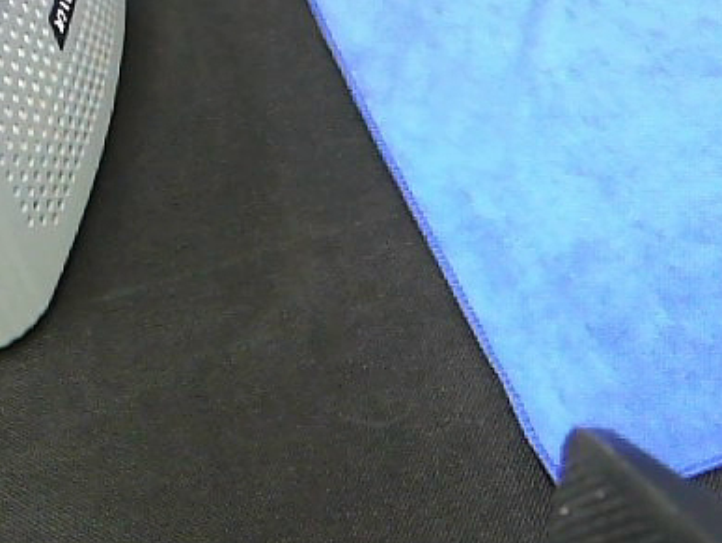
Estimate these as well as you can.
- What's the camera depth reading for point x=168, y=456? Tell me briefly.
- Point x=168, y=456 lies at roughly 40.9cm from the camera.
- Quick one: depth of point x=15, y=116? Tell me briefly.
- The photo places point x=15, y=116 at a depth of 40.3cm.
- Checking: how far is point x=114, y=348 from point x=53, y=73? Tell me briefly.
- Going straight from point x=114, y=348 to point x=53, y=73 covers 14.1cm.
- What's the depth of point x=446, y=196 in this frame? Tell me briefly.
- The depth of point x=446, y=196 is 50.0cm.
